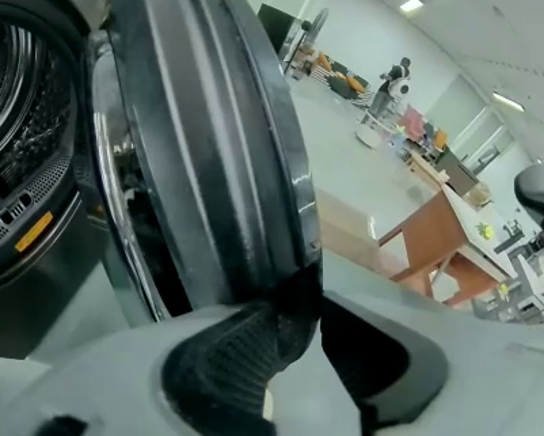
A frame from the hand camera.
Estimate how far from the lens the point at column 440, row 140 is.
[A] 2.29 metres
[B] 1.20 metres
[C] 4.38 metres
C
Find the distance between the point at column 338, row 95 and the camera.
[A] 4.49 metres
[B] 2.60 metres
A
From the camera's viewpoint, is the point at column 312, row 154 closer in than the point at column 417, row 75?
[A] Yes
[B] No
A
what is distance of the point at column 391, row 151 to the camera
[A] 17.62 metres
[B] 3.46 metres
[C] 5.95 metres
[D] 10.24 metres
B
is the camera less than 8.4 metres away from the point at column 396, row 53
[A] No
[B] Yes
B
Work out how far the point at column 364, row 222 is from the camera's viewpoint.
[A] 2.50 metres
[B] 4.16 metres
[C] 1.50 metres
C
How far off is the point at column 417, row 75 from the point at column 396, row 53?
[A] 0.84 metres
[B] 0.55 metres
A
